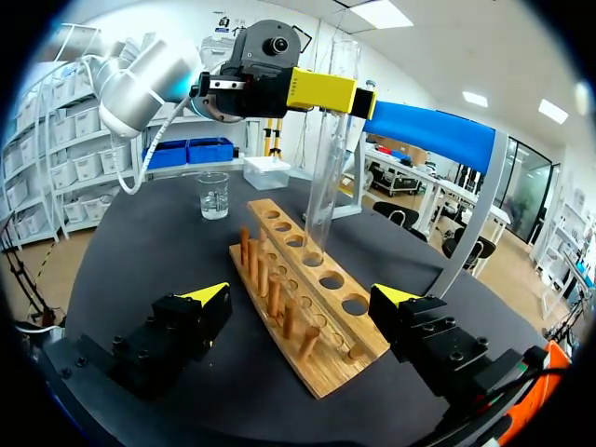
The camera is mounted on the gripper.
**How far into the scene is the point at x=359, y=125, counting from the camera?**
about 30.0 cm

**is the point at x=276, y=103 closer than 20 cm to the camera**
yes

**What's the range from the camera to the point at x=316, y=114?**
about 248.3 cm

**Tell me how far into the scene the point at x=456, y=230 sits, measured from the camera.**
about 88.5 cm

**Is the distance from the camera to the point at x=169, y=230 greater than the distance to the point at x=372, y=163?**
no

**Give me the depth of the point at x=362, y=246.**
about 36.0 cm

